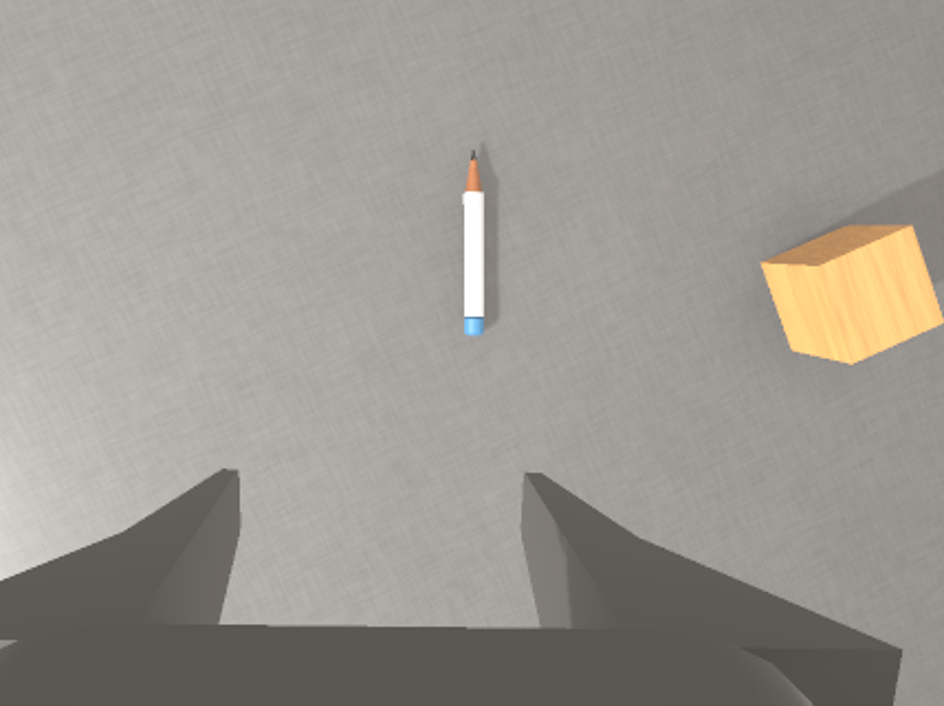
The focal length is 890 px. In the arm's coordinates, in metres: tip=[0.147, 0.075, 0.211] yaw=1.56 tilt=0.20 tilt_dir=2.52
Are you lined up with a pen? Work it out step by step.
Pen: at (474, 251)
Where the gripper would land: (317, 337)
Gap right in the image ~ 0.071 m
Gap up in the image ~ 0.040 m
Image right, in the arm's axes = (cos(yaw), sin(yaw)) = (cos(1.56), sin(1.56)) = (0.011, 1.000)
Image up, in the arm's axes = (-sin(yaw), cos(yaw)) = (-1.000, 0.011)
Move = gap right * image right + gap up * image up = 0.071 * (0.011, 1.000) + 0.040 * (-1.000, 0.011) = (-0.039, 0.071) m
New position = tip + move = (0.147, 0.075) + (-0.039, 0.071) = (0.108, 0.146) m
Distance to move = sqrt((-0.039)**2 + 0.071**2) = 0.081 m
Lined up (within 0.02 m)? 0.081 >= 0.02, so no
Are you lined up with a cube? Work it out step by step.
Cube: at (852, 291)
Where the gripper would land: (317, 337)
Gap right in the image ~ 0.232 m
Gap up in the image ~ 0.024 m
Image right, in the arm's axes = (cos(yaw), sin(yaw)) = (cos(1.56), sin(1.56)) = (0.011, 1.000)
Image up, in the arm's axes = (-sin(yaw), cos(yaw)) = (-1.000, 0.011)
Move = gap right * image right + gap up * image up = 0.232 * (0.011, 1.000) + 0.024 * (-1.000, 0.011) = (-0.021, 0.232) m
New position = tip + move = (0.147, 0.075) + (-0.021, 0.232) = (0.126, 0.307) m
Distance to move = sqrt((-0.021)**2 + 0.232**2) = 0.233 m
Lined up (within 0.02 m)? 0.233 >= 0.02, so no
